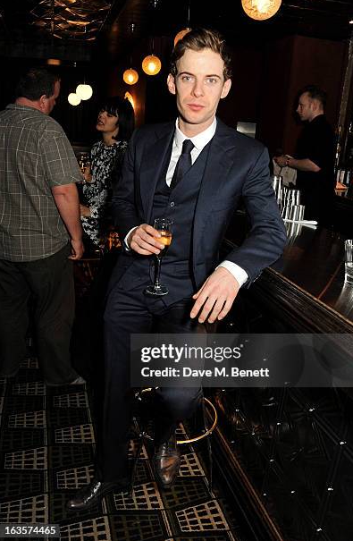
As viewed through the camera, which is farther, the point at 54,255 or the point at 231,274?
the point at 54,255

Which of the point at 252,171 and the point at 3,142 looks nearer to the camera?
the point at 252,171

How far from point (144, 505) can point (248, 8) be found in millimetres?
4136

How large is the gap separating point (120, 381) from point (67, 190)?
1226mm

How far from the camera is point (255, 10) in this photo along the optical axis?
14.2ft

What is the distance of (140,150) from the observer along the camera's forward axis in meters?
1.98

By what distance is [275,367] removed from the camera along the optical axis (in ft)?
6.27

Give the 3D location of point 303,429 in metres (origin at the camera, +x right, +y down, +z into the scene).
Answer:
(0.45, 0.56, 1.69)

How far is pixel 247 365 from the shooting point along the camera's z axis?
7.28 feet

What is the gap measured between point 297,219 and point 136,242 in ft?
5.24

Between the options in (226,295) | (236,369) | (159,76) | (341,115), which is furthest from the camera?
(159,76)

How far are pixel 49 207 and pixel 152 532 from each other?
178cm

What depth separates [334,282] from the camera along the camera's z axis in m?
1.78

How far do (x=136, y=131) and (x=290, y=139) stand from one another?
6830 mm

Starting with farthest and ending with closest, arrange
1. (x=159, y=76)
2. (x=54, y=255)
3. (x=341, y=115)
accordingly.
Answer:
(x=159, y=76) > (x=341, y=115) > (x=54, y=255)

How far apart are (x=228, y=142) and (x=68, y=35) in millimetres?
11973

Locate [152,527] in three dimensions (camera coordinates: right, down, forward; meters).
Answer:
(-0.10, 1.10, 2.05)

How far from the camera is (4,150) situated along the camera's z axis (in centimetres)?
264

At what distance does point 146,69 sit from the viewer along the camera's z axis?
802cm

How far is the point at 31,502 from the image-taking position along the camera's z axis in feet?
6.97

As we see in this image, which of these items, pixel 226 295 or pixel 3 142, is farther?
pixel 3 142

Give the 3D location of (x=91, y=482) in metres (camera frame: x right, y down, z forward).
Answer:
(-0.38, 0.94, 2.12)

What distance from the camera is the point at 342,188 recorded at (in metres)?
5.76
